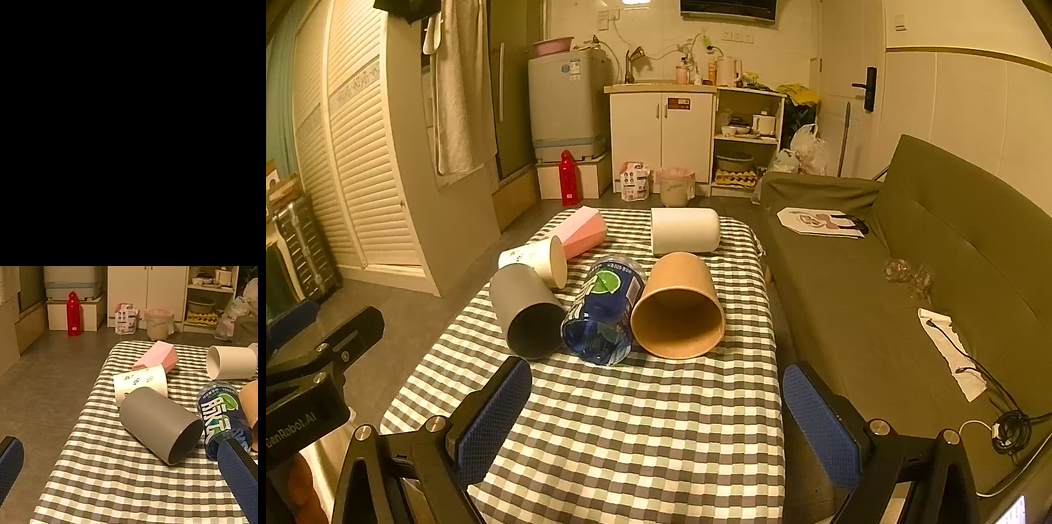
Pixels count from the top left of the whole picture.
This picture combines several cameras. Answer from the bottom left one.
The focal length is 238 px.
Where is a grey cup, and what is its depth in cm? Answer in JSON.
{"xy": [160, 422], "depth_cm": 27.2}
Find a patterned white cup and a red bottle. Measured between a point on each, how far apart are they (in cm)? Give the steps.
Patterned white cup: at (140, 384), depth ≈ 35.8 cm
Red bottle: at (73, 314), depth ≈ 196.4 cm
Gap in the image plane ≈ 67.1 cm
Depth gap = 196.4 - 35.8 = 160.6 cm
Straight-line distance = √(gap in the image plane² + depth gap²) = √(67.1² + 160.6²) = 174.1 cm
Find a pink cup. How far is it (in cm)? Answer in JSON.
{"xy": [155, 356], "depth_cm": 44.8}
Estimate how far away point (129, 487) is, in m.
0.26
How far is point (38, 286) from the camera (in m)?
1.93
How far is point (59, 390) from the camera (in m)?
1.33
